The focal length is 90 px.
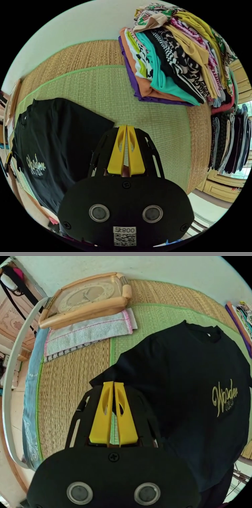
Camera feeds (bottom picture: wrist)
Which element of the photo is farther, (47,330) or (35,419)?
(47,330)

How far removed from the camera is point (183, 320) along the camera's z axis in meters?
0.379

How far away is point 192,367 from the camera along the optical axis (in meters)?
0.323

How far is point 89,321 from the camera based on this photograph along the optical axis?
35.8cm

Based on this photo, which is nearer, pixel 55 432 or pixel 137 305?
pixel 55 432

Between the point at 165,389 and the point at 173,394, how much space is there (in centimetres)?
3.4

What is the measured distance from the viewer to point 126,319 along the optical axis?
0.350 meters

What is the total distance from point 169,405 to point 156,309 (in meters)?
0.461

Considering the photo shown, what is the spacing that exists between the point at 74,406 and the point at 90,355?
21.4 centimetres

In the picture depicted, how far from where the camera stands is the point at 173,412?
0.292 meters

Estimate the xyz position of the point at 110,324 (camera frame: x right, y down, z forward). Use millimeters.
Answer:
(-60, -241, 346)

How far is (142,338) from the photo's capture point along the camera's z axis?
0.361 m

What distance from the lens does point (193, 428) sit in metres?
0.279

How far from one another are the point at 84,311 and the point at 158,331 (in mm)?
324

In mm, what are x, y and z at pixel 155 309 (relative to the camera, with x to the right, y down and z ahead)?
(164, -372, 393)

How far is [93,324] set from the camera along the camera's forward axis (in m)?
0.347

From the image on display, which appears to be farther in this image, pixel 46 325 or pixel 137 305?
pixel 137 305

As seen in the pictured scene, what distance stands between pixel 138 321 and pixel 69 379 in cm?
39.7

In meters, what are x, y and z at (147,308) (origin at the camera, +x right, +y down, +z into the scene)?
(0.118, -0.373, 0.395)

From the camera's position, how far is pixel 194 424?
0.929 feet

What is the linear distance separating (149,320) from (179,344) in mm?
173
